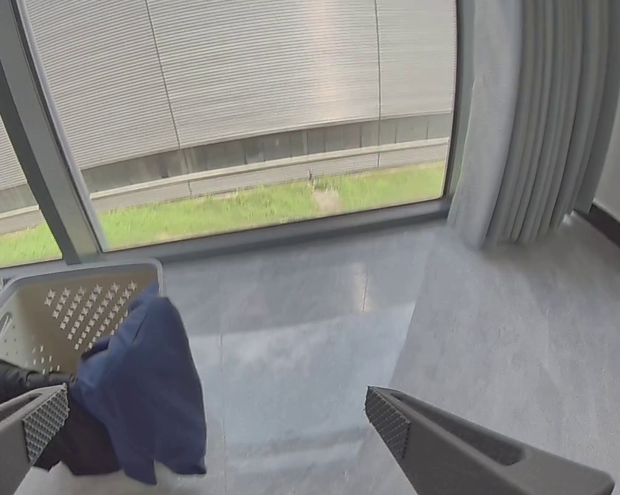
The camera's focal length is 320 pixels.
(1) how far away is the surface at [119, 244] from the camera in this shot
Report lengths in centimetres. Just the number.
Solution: 109.7
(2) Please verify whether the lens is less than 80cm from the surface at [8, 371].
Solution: Yes
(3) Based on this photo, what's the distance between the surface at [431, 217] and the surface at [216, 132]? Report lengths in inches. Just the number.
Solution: 35.3
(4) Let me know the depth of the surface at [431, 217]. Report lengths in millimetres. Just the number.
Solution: 1320
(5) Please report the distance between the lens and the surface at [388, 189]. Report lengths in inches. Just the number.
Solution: 51.5
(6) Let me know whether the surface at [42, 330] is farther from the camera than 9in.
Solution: Yes
